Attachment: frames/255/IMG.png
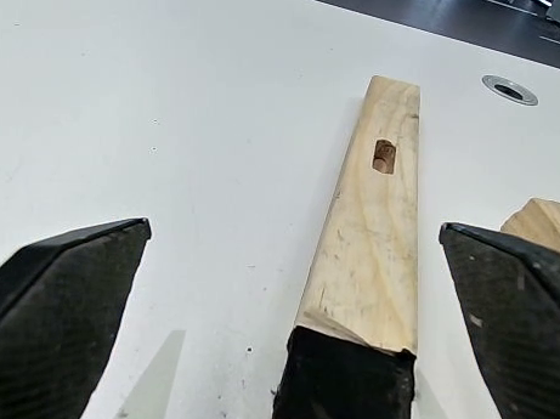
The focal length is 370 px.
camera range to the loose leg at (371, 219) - 0.146 meters.
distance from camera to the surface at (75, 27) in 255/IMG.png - 0.257 meters.
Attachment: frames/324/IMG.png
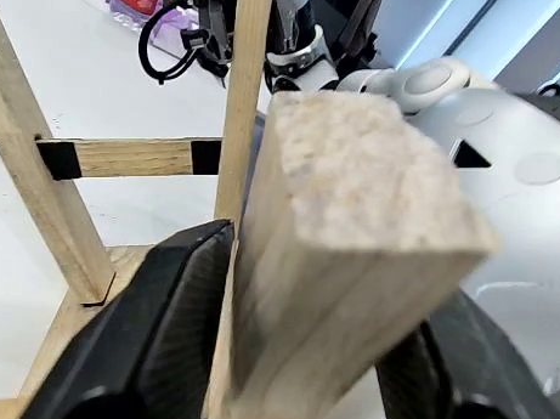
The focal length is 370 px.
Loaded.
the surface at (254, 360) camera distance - 0.069 meters.
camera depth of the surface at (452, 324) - 0.058 meters.
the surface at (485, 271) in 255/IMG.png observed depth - 0.076 meters.
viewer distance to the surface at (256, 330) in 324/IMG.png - 0.066 meters.
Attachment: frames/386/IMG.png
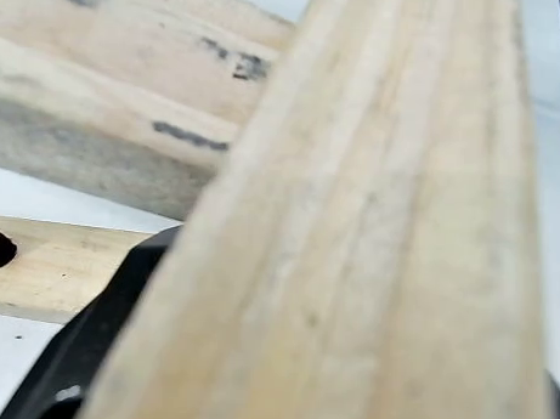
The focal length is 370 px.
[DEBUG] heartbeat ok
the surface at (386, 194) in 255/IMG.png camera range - 0.159 meters.
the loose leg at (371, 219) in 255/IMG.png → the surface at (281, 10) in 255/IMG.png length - 0.315 meters.
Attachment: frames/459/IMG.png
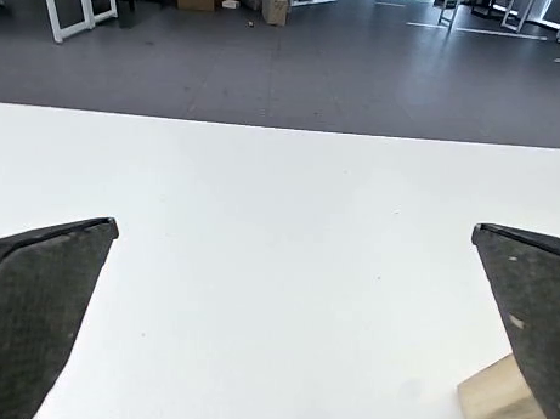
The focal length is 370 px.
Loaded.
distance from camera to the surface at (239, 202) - 0.293 meters.
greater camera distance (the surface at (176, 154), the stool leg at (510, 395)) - The surface at (176, 154).
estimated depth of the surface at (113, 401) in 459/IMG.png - 0.166 meters.
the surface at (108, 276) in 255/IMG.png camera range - 0.083 meters.
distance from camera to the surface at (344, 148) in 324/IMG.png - 0.063 meters.
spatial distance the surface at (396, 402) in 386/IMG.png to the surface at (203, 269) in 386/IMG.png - 0.034 meters.
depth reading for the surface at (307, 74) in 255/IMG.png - 0.287 meters.
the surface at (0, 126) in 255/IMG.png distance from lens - 0.175 meters.
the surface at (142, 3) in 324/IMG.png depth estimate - 0.763 meters.
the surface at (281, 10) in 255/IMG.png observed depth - 0.381 meters.
